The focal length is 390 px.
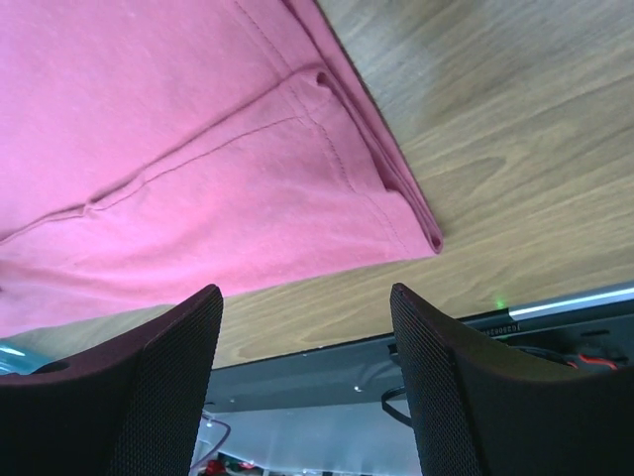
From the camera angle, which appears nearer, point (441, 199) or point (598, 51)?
point (598, 51)

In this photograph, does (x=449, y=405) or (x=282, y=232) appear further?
(x=282, y=232)

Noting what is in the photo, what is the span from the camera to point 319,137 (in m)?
0.179

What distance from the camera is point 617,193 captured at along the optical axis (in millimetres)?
173

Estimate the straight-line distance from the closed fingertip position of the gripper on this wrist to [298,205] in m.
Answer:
0.082

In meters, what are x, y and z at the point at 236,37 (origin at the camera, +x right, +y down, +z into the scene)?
(-0.033, -0.081, 0.154)

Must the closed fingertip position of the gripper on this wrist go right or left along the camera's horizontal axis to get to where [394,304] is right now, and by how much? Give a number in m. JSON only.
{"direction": "right", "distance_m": 0.033}

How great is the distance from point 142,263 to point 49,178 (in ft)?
0.297

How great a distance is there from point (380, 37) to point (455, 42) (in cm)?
2.7

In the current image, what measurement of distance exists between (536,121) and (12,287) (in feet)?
1.623

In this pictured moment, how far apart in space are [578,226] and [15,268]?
453mm

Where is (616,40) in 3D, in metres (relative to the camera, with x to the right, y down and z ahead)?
(0.099, -0.066, 0.128)

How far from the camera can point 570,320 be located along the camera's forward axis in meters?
0.249

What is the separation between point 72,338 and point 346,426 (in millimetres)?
406

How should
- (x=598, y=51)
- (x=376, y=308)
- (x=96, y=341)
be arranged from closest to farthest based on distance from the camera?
(x=598, y=51) < (x=376, y=308) < (x=96, y=341)

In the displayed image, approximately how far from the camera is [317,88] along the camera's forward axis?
160mm

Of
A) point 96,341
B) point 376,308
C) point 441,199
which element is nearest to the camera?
point 441,199

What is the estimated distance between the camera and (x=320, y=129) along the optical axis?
17.5cm

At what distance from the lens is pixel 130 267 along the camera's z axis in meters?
0.320

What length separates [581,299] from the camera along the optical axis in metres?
0.238

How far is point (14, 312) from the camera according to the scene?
478 millimetres

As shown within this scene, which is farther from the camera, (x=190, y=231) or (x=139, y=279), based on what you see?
(x=139, y=279)

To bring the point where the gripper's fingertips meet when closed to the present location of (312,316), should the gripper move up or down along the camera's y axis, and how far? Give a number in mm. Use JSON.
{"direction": "down", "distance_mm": 45}

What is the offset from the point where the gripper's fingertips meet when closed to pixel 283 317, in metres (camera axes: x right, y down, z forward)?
(-0.025, 0.048, 0.191)

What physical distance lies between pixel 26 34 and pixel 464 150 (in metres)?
0.202

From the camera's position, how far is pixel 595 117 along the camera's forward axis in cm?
14.9

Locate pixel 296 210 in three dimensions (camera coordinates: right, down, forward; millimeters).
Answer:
(-13, -17, 224)
